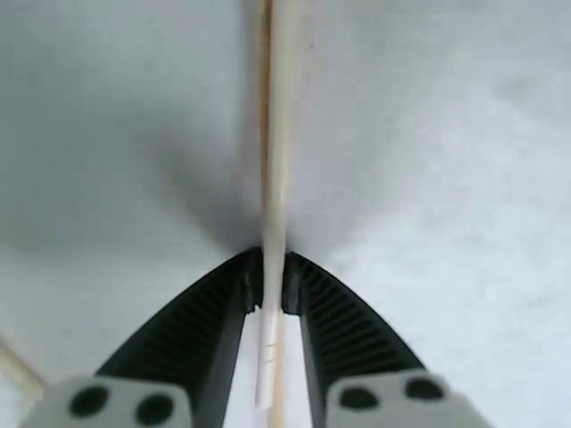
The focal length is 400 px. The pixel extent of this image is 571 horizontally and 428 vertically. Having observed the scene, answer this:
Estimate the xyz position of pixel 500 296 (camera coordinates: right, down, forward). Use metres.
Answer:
(0.065, 0.026, 0.128)

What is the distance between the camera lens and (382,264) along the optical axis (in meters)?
0.12

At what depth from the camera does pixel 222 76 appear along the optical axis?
98 millimetres

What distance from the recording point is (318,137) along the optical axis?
4.13 inches

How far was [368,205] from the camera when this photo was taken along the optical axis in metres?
0.11

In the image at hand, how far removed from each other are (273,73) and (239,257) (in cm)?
5.2

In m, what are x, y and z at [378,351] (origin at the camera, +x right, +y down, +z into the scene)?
(0.019, 0.031, 0.090)

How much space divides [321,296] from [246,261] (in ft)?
0.08

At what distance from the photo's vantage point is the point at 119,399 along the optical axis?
0.07 m

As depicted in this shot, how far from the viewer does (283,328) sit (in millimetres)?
138

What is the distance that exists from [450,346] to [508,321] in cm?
2.0

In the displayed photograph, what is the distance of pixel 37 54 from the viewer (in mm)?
97

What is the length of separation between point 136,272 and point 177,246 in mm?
16

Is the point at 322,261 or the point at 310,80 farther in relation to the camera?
the point at 322,261

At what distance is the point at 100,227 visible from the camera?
117mm

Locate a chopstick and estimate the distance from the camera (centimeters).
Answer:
(276, 135), 10.5 centimeters

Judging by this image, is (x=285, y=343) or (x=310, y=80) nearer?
(x=310, y=80)
